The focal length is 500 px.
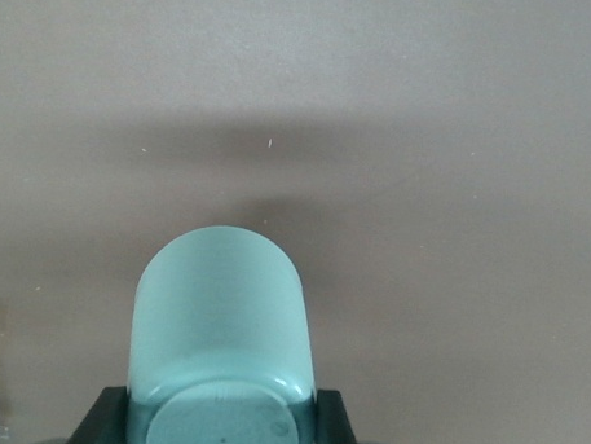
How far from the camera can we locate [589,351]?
409 mm

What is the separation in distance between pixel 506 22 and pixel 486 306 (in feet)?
0.665

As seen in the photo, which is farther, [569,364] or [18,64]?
[569,364]

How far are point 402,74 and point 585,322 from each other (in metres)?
0.241

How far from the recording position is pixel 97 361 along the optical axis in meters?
0.389

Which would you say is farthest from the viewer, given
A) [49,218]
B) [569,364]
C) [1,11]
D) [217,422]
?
[569,364]

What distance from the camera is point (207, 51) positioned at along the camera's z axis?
0.332 m

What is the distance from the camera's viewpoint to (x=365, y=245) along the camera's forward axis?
1.229ft

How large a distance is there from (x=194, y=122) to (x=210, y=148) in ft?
0.068

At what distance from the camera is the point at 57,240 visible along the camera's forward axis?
360 millimetres

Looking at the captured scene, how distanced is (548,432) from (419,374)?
126 mm

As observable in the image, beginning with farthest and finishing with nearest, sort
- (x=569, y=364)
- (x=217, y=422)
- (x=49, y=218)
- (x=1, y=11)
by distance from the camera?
(x=569, y=364) > (x=49, y=218) > (x=1, y=11) > (x=217, y=422)

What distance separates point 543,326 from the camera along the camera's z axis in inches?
15.79

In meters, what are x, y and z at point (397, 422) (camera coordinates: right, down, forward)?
(0.084, 0.167, 0.418)

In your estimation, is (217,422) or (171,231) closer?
(217,422)

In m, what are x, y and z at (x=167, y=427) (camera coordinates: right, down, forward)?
(-0.037, 0.059, 0.139)

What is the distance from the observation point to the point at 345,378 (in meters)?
0.404

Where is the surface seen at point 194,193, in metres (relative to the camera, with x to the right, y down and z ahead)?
(-0.073, -0.020, 0.357)

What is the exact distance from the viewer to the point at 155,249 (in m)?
0.366

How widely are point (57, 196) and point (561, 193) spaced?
364 millimetres

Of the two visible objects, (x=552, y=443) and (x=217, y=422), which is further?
(x=552, y=443)

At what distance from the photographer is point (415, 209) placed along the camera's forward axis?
0.369m

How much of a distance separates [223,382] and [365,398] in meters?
0.299
